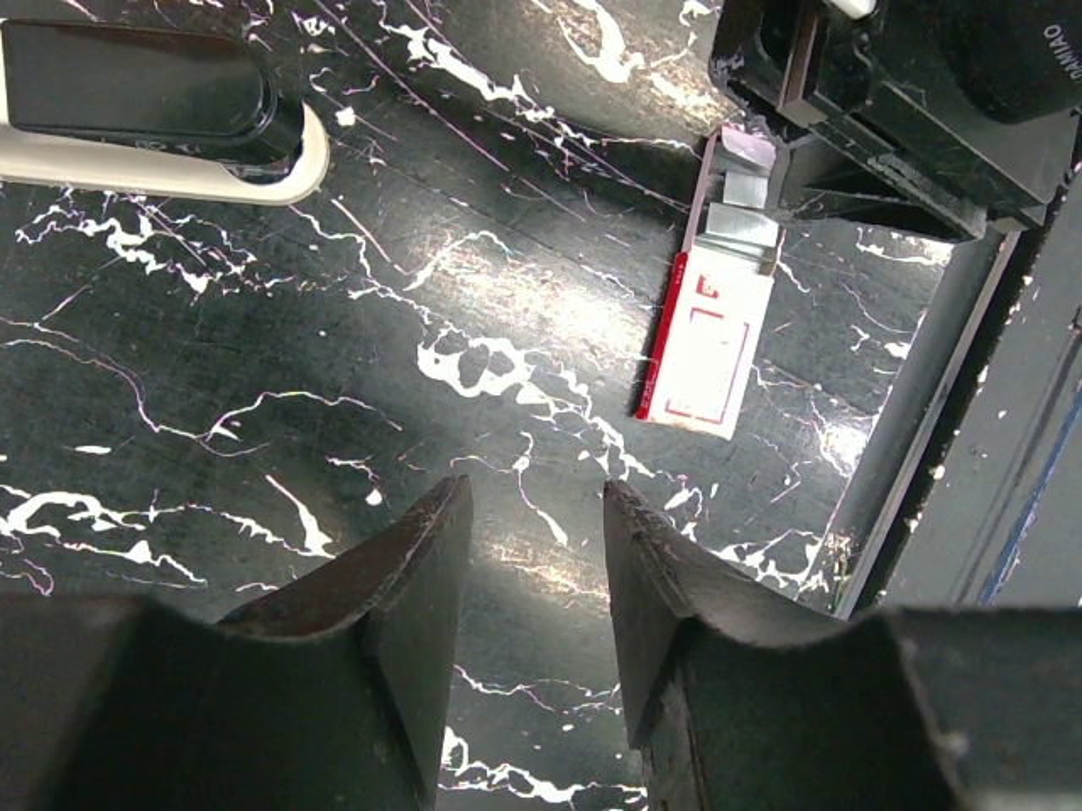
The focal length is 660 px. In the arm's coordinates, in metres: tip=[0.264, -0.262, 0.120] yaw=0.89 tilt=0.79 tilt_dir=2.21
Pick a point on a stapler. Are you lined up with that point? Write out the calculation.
Stapler: pixel (110, 108)
Going straight down, the gripper lands at: (468, 433)
Error right in the image ≈ -0.098 m
Error up in the image ≈ 0.091 m
Image right, in the arm's axes = (cos(yaw), sin(yaw)) = (cos(0.89), sin(0.89)) = (0.629, 0.777)
Image up, in the arm's axes = (-sin(yaw), cos(yaw)) = (-0.777, 0.629)
Move = error right × image right + error up × image up = -0.098 × (0.629, 0.777) + 0.091 × (-0.777, 0.629) = (-0.132, -0.019) m
New position = tip + move = (0.264, -0.262) + (-0.132, -0.019) = (0.132, -0.281) m
Length of the move = √((-0.132)² + (-0.019)²) = 0.133 m
Lined up (within 0.02 m)? 0.133 ≥ 0.02, so no
